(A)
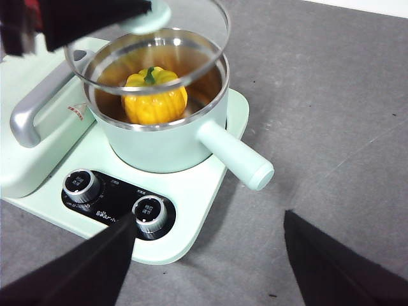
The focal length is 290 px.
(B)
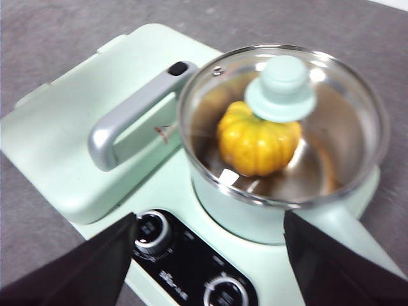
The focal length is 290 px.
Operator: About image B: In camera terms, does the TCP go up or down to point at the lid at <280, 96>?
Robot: Up
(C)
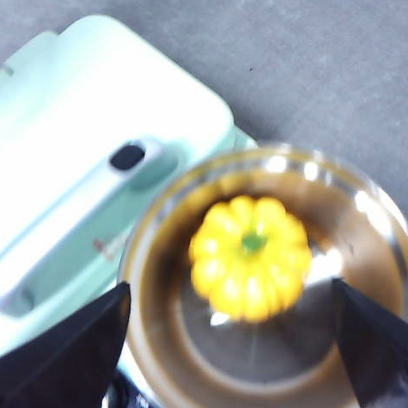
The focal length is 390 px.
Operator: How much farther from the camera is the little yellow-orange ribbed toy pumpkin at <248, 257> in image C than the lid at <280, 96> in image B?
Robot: 4.0 cm
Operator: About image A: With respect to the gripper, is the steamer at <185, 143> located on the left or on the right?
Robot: Left
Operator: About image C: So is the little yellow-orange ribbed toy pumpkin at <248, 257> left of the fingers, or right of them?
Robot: Right
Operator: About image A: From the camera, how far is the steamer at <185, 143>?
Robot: 29.7 cm
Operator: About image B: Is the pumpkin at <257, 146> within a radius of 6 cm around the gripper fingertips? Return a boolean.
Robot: False
